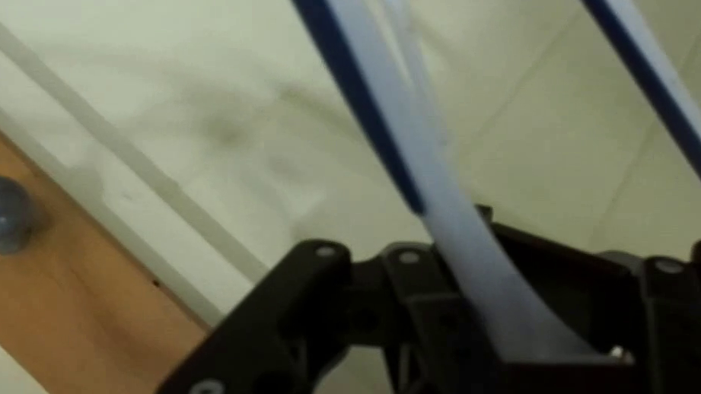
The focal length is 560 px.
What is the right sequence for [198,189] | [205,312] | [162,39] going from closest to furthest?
1. [205,312]
2. [198,189]
3. [162,39]

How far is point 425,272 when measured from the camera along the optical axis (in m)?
0.120

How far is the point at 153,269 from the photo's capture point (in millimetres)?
204

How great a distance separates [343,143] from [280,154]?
0.034 meters

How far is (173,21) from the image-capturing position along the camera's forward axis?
283 mm

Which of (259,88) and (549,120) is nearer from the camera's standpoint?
(259,88)

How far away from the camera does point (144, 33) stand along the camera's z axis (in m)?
0.275

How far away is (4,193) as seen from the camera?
15.8cm

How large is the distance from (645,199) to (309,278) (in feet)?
0.919

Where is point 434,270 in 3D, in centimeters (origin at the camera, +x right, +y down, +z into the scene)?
(1.8, 1.6, 12.0)

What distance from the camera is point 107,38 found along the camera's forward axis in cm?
26.7

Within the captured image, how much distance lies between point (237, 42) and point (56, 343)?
17.3 cm

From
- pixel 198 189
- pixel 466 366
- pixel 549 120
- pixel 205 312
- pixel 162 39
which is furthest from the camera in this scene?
pixel 549 120

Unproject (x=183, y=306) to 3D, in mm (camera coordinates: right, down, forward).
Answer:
(-55, 36, 190)

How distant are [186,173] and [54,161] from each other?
0.055 m

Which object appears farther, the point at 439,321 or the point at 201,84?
the point at 201,84

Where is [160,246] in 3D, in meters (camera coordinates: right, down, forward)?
(-0.070, 0.018, 0.209)

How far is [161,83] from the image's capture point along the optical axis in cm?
26.6

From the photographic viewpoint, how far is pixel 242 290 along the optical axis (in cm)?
21.2

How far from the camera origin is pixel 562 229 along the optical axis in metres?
0.302

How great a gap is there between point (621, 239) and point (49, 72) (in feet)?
0.993

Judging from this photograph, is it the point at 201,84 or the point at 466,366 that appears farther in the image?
the point at 201,84

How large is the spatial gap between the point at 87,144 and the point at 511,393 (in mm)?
193
